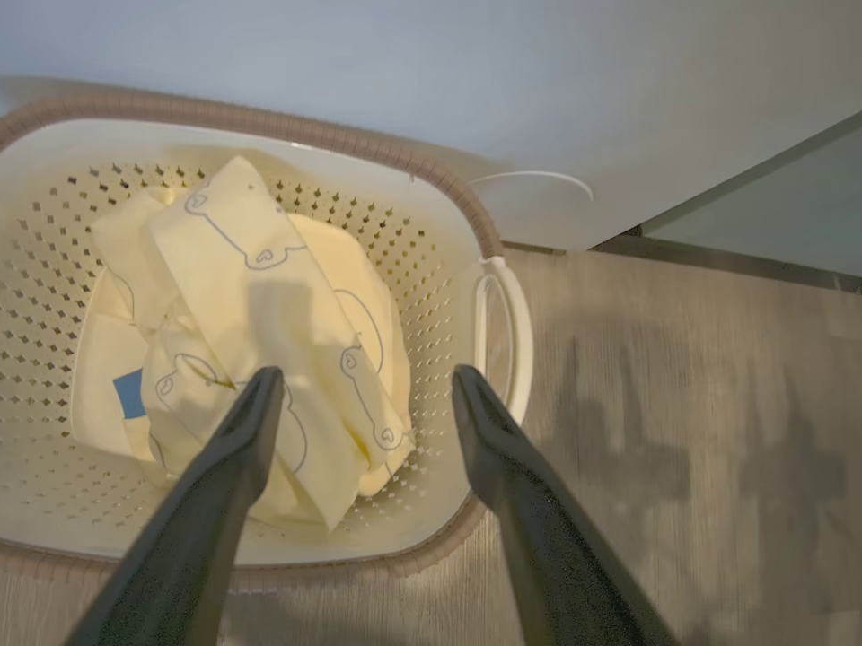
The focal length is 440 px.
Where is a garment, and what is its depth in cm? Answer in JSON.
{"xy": [253, 290], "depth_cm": 24.7}
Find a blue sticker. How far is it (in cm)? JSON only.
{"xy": [126, 382], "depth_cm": 31.6}
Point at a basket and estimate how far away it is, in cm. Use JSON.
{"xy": [14, 478], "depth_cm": 23.0}
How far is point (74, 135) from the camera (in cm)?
23.5
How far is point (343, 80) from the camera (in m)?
0.217
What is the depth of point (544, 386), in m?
0.410
